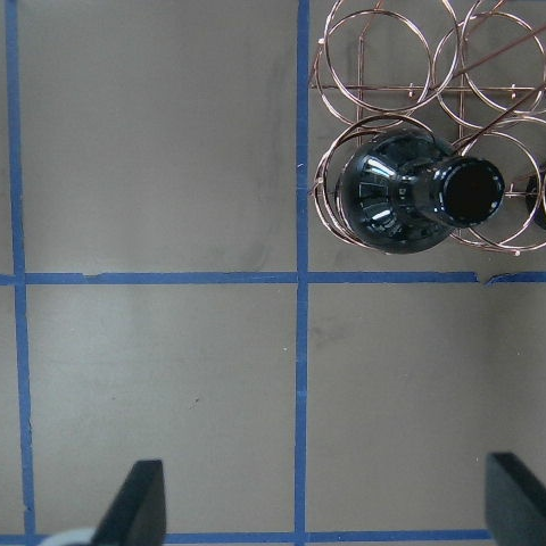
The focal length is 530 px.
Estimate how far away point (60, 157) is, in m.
0.446
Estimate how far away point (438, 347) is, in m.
0.468
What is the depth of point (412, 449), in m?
0.476
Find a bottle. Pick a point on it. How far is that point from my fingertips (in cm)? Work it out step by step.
Where the fingertips would meet: pixel (322, 467), depth ≈ 16.0 cm
Bottle: pixel (407, 190), depth ≈ 25.6 cm
Ahead = object depth − fingertip depth = 25.6 − 16.0 = 9.6 cm
Right of the fingertips ≈ 4.8 cm
Down from the fingertips ≈ -9.9 cm
Straight-line distance = √(ahead² + right² + down²) = √(9.6² + 4.8² + (-9.9)²) = 14.6 cm
